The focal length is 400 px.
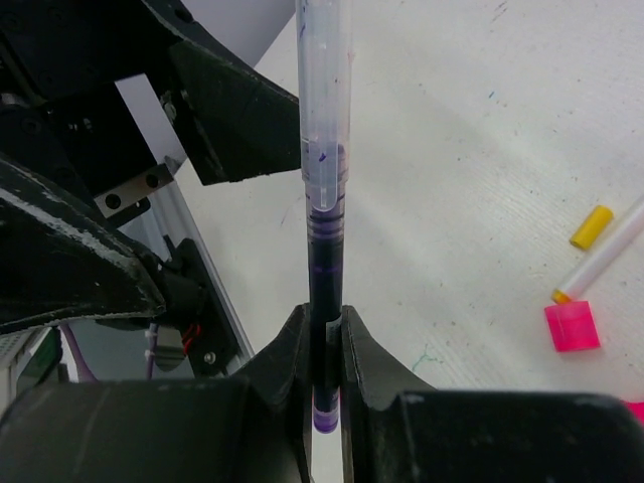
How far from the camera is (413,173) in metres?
0.376

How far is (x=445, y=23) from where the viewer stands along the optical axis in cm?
40.2

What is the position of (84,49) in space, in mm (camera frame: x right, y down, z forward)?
(-89, -72, 141)

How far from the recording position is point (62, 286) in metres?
0.082

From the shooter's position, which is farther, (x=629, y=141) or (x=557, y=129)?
(x=557, y=129)

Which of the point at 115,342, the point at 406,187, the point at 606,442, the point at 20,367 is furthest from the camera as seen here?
the point at 20,367

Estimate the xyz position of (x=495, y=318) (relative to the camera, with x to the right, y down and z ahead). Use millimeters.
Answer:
(125, 53, 297)

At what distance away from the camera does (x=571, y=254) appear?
0.279 m

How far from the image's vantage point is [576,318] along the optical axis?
255mm

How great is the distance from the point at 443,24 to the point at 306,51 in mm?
403

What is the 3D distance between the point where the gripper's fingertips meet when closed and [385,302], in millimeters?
215

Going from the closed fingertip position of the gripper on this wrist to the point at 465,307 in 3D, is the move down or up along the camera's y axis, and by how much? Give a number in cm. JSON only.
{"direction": "down", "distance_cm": 2.9}

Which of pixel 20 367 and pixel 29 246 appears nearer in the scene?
pixel 29 246

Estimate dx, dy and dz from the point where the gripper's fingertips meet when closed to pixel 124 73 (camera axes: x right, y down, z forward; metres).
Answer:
(-0.079, -0.086, 0.003)

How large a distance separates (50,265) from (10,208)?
0.042 feet

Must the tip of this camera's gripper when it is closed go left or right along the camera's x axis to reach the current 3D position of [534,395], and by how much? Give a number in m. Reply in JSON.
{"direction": "right", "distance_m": 0.019}

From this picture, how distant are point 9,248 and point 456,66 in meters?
0.394

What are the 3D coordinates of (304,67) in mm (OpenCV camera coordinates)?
(-5, -34, 74)

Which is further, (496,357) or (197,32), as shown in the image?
(496,357)

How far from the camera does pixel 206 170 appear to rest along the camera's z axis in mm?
165

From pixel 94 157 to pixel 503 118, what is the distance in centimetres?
31.2

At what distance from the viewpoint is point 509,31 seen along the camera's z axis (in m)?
0.356

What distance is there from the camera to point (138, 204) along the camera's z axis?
0.168m

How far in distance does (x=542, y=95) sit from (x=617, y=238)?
135 millimetres

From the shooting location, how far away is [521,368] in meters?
0.277

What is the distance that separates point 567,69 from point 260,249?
34.9cm

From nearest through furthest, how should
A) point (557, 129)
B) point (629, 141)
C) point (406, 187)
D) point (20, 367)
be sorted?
point (629, 141)
point (557, 129)
point (406, 187)
point (20, 367)
